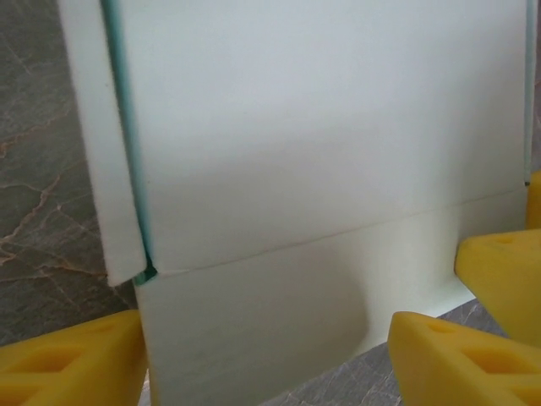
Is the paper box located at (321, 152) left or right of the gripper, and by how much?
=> right by 1.3 centimetres
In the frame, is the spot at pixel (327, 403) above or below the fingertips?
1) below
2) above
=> 1)
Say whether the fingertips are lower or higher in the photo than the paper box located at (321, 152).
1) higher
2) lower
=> 2)
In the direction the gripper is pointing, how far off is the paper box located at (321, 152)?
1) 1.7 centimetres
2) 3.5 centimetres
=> 1)
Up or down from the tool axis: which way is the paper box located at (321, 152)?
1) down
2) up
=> 2)
